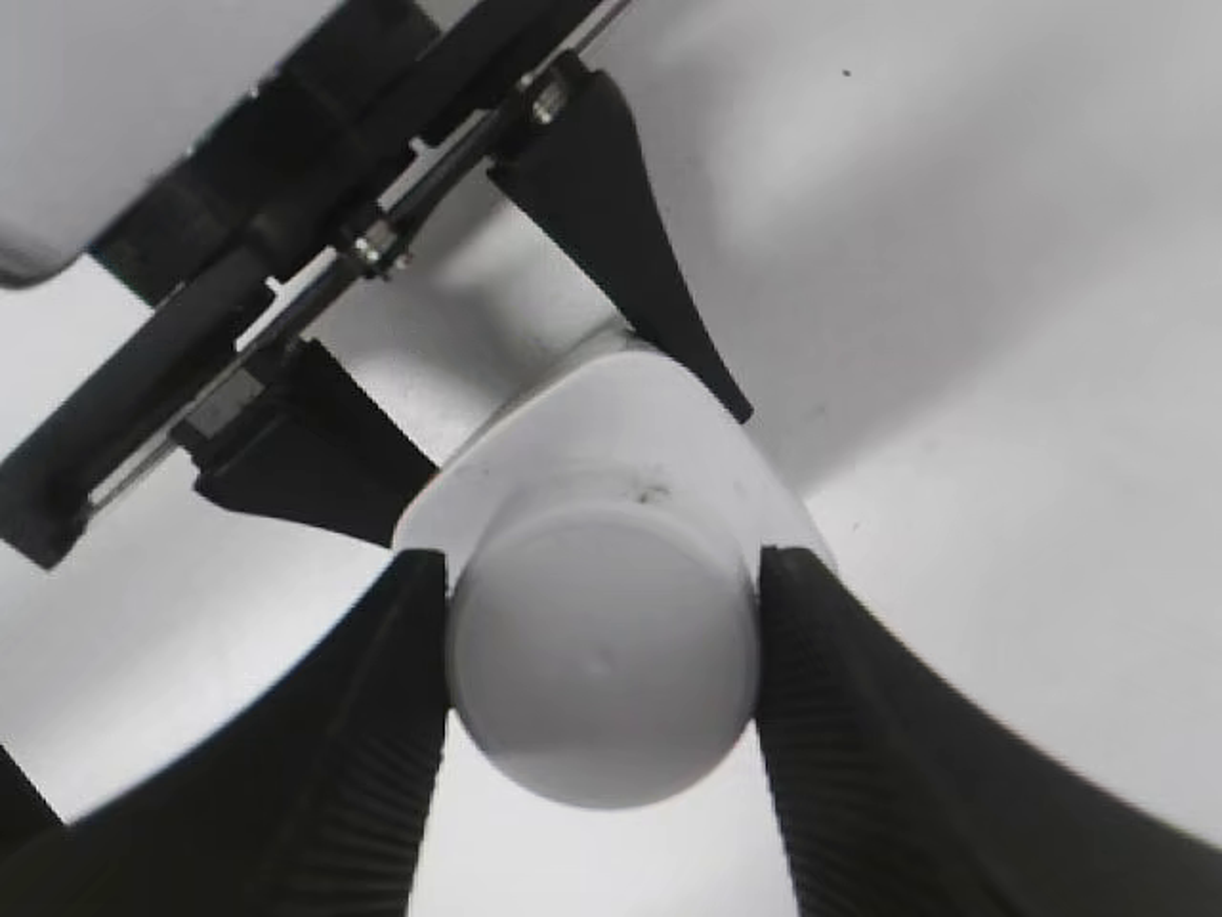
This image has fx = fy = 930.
- required jaw opening for the white ribbed cap: 3.5 cm
- the white ribbed cap depth from viewpoint: 10.7 cm
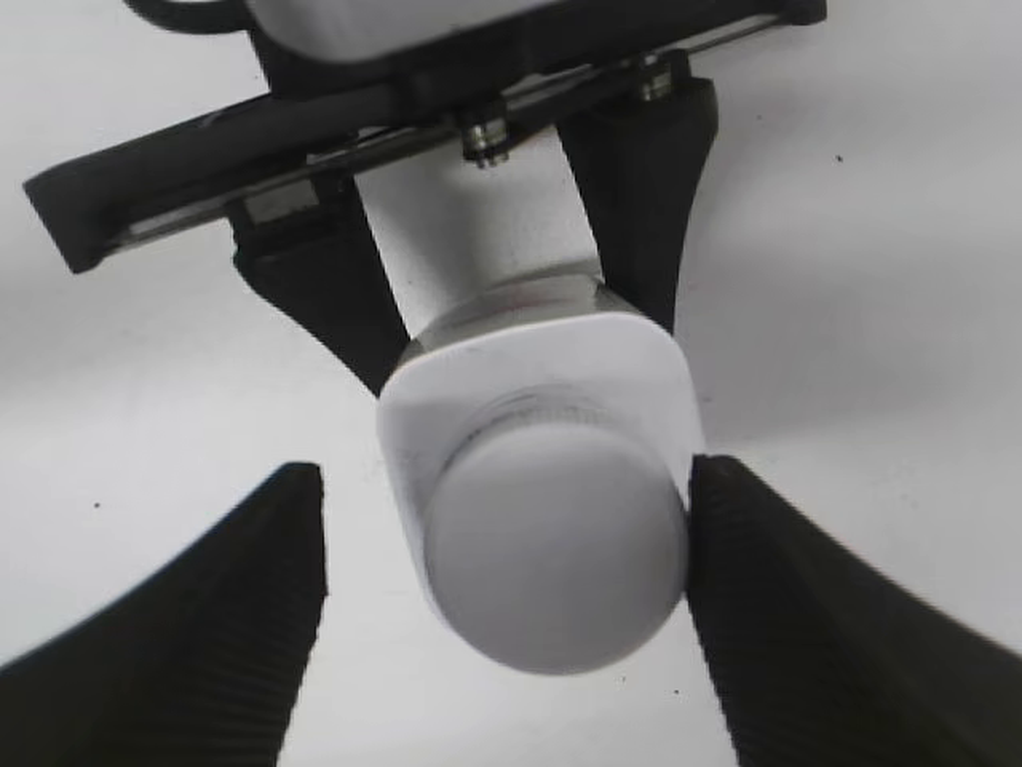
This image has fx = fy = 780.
- required jaw opening for the cap: 3.7 cm
- the cap depth from viewpoint: 10.9 cm
